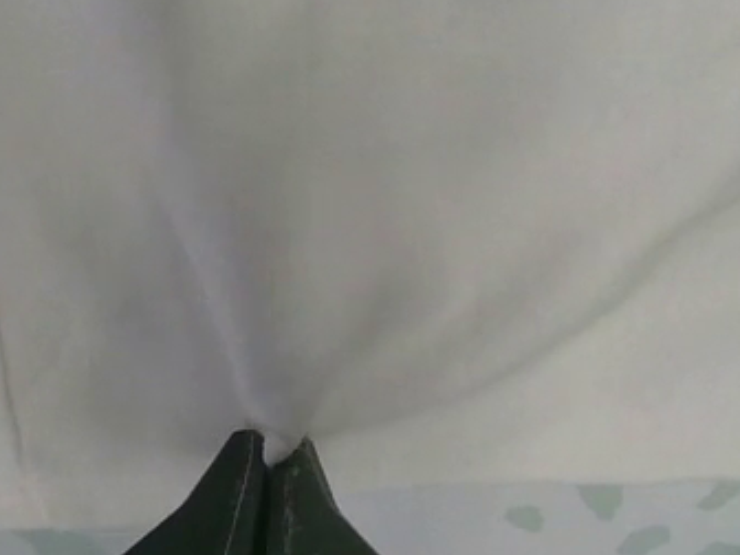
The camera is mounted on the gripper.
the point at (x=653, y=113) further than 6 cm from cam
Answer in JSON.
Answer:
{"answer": true}
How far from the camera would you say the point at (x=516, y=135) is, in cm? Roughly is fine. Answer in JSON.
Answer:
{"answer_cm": 13}
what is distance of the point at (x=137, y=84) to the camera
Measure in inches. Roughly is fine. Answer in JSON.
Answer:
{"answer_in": 5}
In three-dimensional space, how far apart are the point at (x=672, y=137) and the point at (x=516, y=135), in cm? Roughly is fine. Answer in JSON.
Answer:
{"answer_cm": 2}
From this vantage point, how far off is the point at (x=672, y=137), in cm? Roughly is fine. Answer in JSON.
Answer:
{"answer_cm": 13}
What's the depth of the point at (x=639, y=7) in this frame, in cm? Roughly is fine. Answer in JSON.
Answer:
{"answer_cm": 12}
